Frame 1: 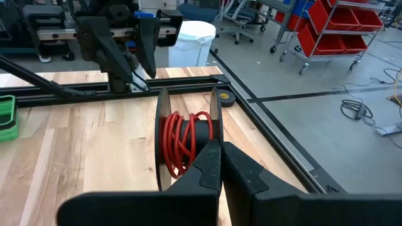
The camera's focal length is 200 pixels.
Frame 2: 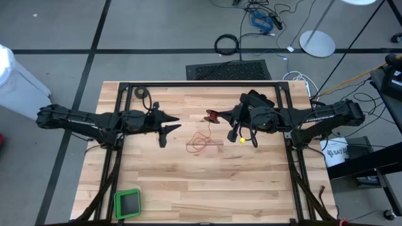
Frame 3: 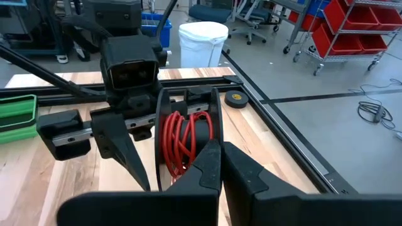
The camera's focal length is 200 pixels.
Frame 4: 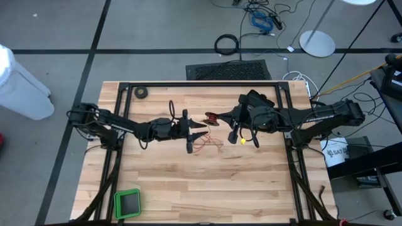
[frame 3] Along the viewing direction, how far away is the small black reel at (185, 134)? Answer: About 0.13 m
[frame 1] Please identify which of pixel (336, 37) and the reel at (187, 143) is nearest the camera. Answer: The reel at (187, 143)
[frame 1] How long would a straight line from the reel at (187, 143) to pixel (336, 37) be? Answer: About 3.53 m
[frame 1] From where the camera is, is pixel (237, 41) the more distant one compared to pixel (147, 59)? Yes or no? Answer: Yes
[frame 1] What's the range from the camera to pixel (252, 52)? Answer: About 3.27 m
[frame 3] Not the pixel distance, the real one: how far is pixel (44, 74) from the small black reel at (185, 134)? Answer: About 0.54 m
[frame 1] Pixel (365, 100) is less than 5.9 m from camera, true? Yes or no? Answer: Yes
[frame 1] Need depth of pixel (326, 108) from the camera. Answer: About 2.26 m
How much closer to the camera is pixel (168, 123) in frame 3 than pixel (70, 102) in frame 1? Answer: 0.43 m
